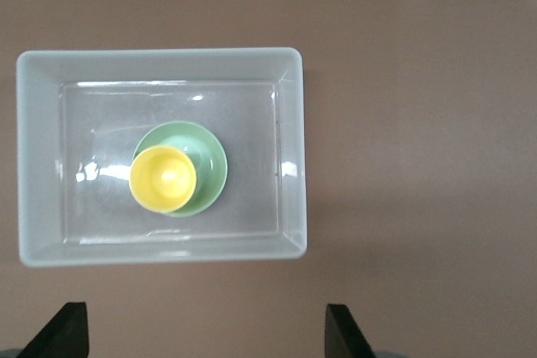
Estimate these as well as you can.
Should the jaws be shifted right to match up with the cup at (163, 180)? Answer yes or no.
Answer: No
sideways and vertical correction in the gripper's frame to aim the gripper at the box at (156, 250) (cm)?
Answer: 8.3 cm to the left, then 5.8 cm down
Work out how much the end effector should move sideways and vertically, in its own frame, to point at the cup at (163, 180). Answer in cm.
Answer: 7.2 cm to the left, then 2.9 cm up
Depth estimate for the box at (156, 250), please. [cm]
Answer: 49.7 cm
